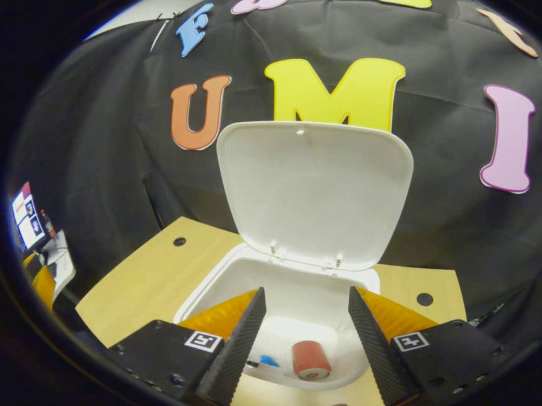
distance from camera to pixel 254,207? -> 8.9 inches
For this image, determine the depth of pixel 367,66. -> 11.9 inches
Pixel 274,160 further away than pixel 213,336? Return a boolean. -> True
